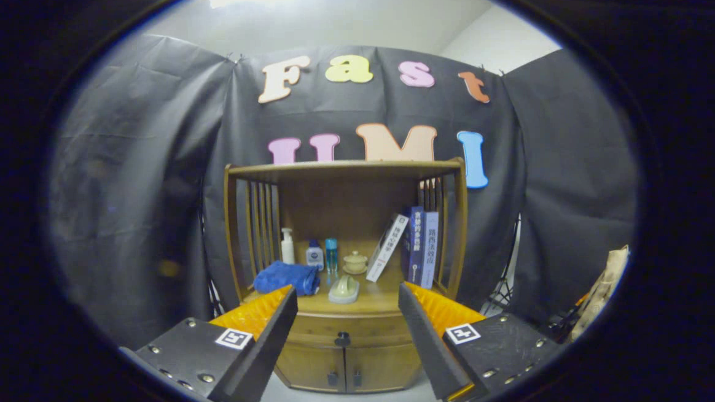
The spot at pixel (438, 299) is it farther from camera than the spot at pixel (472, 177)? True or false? False
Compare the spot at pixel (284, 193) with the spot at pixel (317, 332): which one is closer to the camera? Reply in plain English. Looking at the spot at pixel (284, 193) and the spot at pixel (317, 332), the camera sits closer to the spot at pixel (317, 332).
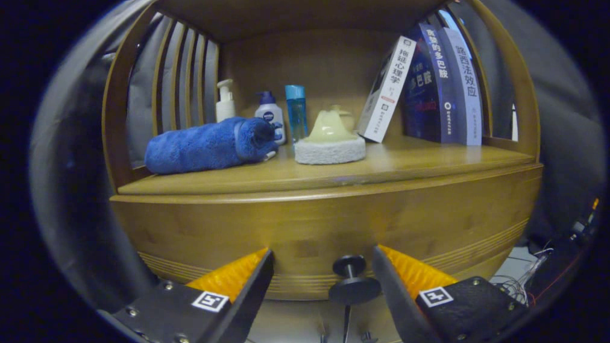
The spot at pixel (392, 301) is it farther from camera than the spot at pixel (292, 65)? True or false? False
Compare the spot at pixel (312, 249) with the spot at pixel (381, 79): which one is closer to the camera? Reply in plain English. Looking at the spot at pixel (312, 249) and the spot at pixel (381, 79), the camera sits closer to the spot at pixel (312, 249).
